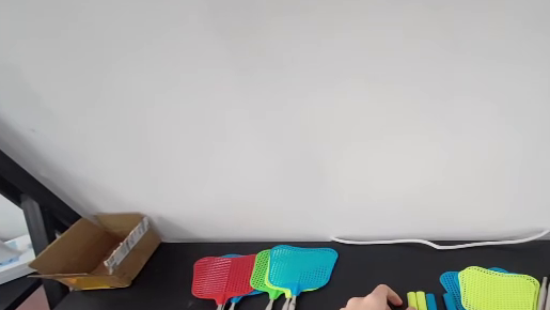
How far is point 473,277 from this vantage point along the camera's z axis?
39.5 cm

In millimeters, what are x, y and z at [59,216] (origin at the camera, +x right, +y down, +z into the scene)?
(-324, 138, 636)

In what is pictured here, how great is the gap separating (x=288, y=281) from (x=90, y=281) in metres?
0.307

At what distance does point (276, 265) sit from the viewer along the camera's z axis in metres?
0.512

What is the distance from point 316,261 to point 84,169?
378 mm

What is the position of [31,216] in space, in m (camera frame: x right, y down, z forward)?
(-0.351, 0.134, 0.619)

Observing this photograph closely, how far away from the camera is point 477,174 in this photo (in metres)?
0.422

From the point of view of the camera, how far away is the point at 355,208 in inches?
19.58

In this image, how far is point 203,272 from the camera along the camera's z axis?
21.00 inches

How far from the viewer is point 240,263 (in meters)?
0.549

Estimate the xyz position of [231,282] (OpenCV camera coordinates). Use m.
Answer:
(-0.069, 0.252, 0.507)

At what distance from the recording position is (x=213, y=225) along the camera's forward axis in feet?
1.994

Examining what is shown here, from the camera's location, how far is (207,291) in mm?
492

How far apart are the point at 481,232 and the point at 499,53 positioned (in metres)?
0.327

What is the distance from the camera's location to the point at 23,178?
607 mm
